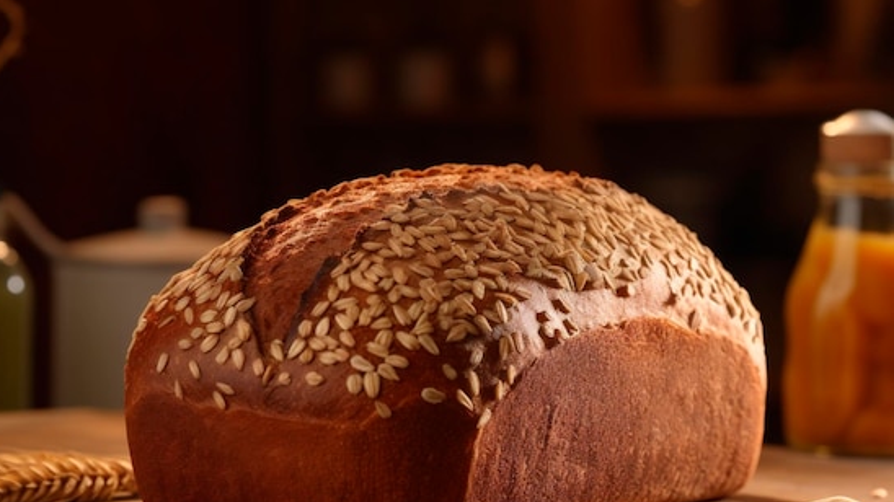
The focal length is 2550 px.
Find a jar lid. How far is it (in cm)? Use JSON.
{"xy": [150, 238], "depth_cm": 177.3}
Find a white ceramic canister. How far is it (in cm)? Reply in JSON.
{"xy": [115, 297], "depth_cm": 175.2}
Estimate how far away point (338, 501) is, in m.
1.170
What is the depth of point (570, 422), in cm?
121.3
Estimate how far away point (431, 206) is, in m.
1.234
